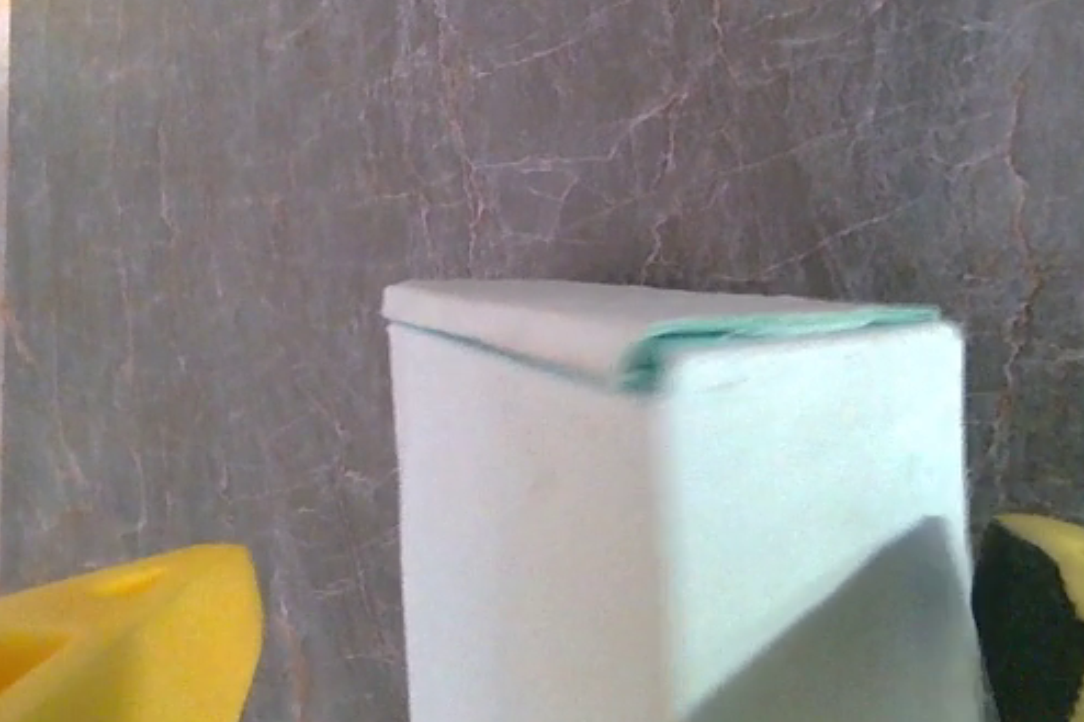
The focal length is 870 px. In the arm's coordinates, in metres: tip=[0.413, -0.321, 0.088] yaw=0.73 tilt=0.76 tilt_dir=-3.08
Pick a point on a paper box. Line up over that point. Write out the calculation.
Paper box: pixel (657, 527)
Where the gripper would land: (612, 562)
Offset right in the image ~ 0.009 m
Offset up in the image ~ 0.007 m
Image right, in the arm's axes = (cos(yaw), sin(yaw)) = (cos(0.73), sin(0.73)) = (0.745, 0.667)
Image up, in the arm's axes = (-sin(yaw), cos(yaw)) = (-0.667, 0.745)
Move = offset right * image right + offset up * image up = 0.009 * (0.745, 0.667) + 0.007 * (-0.667, 0.745) = (0.002, 0.011) m
New position = tip + move = (0.413, -0.321) + (0.002, 0.011) = (0.415, -0.310) m
Length of the move = sqrt(0.002**2 + 0.011**2) = 0.011 m
Already lined up (within 0.02 m)? 0.011 < 0.02, so yes
